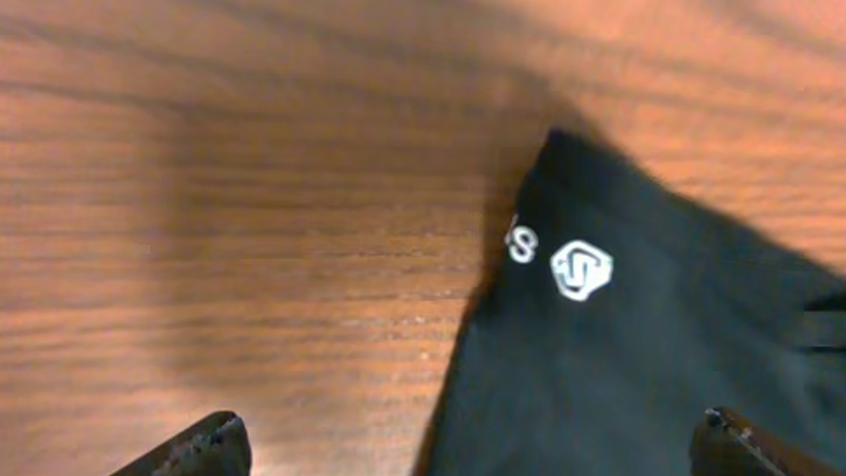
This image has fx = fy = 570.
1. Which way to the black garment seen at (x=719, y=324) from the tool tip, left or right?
right
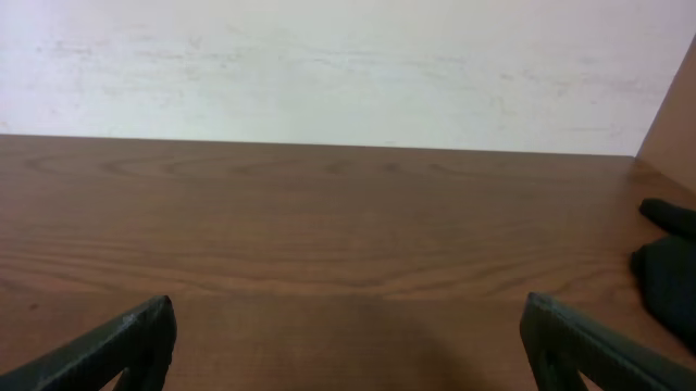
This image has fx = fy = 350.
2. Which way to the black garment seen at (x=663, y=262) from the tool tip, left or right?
right
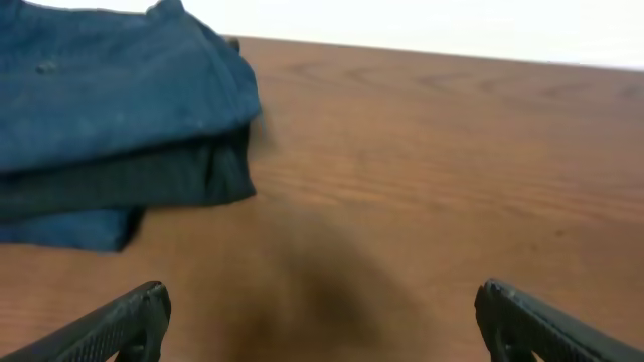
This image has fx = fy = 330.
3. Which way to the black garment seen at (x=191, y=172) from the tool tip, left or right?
left
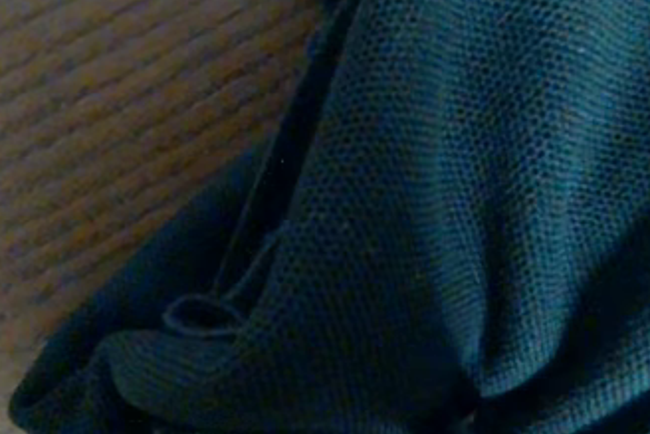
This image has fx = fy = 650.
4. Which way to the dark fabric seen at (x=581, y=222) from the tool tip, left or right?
right
